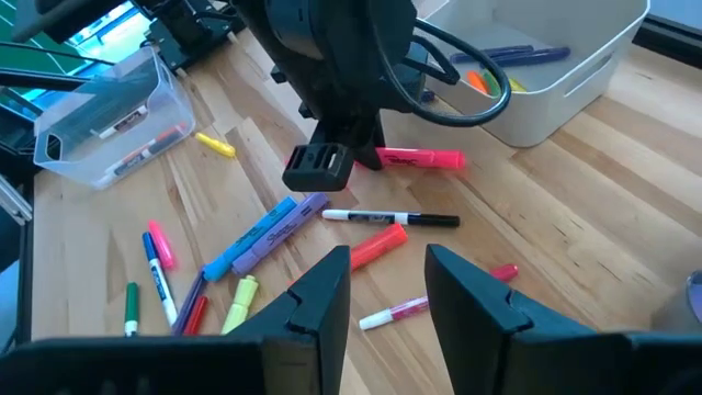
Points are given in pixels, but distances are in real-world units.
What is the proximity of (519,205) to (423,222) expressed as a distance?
84 millimetres

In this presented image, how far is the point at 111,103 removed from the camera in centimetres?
58.9

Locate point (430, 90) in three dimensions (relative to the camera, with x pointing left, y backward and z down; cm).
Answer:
(-8.3, -40.7, -12.3)

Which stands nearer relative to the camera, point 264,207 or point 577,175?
point 577,175

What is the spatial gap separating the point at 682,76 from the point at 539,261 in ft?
0.746

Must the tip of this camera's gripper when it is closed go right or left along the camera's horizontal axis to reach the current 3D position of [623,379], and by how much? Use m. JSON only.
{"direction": "right", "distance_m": 0.017}

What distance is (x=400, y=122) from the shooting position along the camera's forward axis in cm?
40.3

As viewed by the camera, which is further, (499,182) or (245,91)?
(245,91)

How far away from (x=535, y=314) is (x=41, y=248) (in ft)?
2.125

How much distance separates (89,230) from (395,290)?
437mm

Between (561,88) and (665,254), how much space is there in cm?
14.5

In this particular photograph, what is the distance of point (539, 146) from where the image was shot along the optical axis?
0.335 m

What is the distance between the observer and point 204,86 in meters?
0.573

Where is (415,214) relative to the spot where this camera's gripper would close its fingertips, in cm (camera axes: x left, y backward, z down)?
(-4.2, -21.9, -0.3)

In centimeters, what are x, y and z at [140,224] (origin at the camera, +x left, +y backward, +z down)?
(28.1, -45.6, 3.4)

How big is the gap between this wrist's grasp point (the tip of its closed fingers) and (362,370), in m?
0.214

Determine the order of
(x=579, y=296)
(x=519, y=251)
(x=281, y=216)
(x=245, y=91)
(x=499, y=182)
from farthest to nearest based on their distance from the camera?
(x=245, y=91)
(x=281, y=216)
(x=499, y=182)
(x=519, y=251)
(x=579, y=296)

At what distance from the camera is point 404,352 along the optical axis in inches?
11.13

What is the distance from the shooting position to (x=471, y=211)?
324 mm

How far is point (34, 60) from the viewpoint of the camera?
1.924 metres

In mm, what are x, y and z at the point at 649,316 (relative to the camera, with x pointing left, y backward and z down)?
(-203, -245, 82)

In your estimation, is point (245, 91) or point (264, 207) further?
point (245, 91)

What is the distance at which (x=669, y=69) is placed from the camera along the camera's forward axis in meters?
0.332

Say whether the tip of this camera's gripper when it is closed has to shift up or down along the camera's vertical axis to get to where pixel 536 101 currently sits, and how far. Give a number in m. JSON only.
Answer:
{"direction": "up", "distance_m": 0.094}

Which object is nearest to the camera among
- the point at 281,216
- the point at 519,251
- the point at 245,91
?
the point at 519,251

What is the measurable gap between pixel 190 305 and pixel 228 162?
0.186 m

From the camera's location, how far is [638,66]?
344 millimetres
